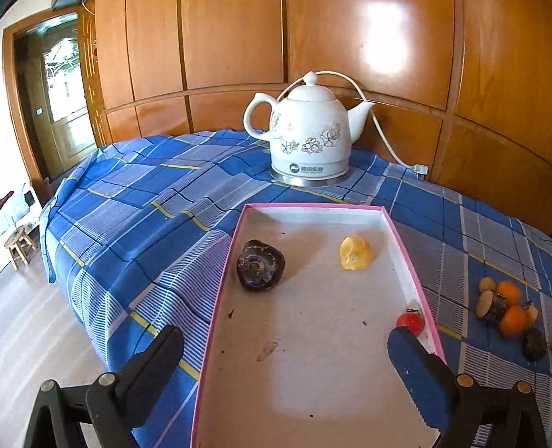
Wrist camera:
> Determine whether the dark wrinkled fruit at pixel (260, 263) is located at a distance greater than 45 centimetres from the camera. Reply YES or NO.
NO
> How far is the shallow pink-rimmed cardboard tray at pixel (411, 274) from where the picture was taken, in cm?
Approx. 21.8 centimetres
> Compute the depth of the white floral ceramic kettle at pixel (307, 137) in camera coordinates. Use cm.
Approx. 37.7 centimetres
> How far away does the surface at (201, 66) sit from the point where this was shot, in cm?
Approx. 63.0 centimetres
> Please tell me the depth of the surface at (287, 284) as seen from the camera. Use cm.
Approx. 24.8 centimetres
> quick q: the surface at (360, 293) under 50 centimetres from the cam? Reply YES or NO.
YES
